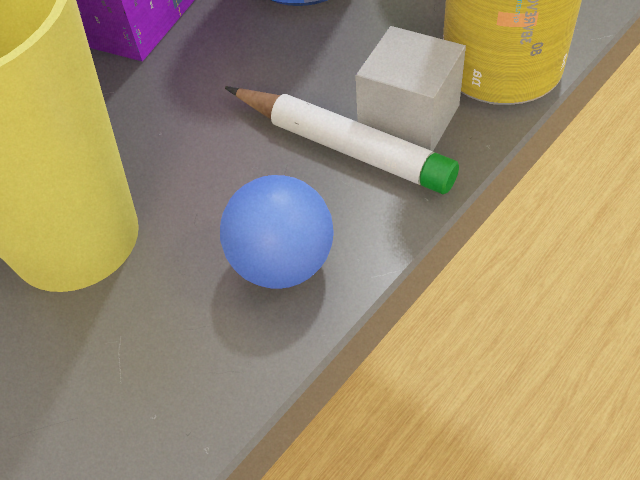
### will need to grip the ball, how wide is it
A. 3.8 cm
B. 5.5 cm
A. 3.8 cm

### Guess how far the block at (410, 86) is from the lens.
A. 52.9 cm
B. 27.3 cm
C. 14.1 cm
B. 27.3 cm

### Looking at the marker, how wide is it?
1.3 cm

